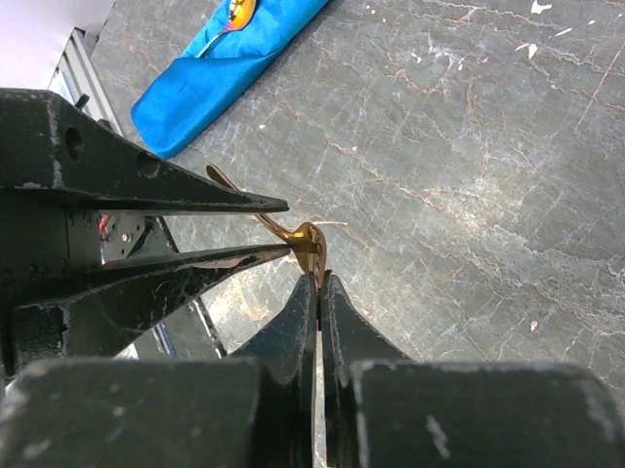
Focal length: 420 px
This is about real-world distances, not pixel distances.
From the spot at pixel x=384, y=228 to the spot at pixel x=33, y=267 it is 8.7 in.
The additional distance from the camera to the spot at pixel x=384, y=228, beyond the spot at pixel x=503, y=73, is 1.7 in.
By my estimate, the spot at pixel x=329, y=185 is 12.8 in from the camera.
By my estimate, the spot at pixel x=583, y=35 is 8.8 in from the camera.
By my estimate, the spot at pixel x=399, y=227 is 11.2 in from the camera.
